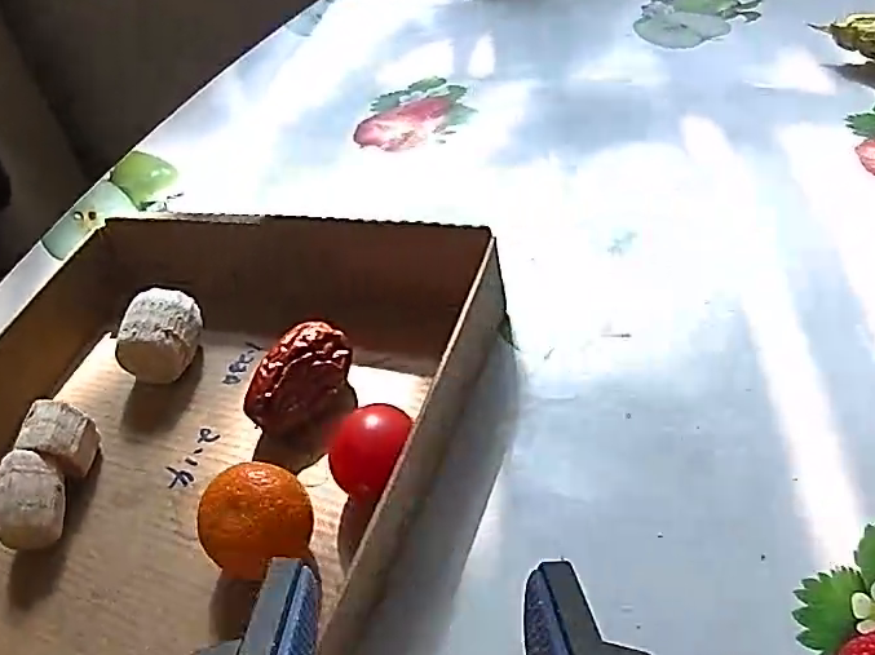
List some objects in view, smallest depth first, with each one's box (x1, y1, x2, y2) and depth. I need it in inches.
- orange fruit: [196, 461, 314, 581], 8.9 in
- red cherry tomato: [328, 403, 412, 500], 9.5 in
- dried red date: [243, 320, 353, 434], 10.8 in

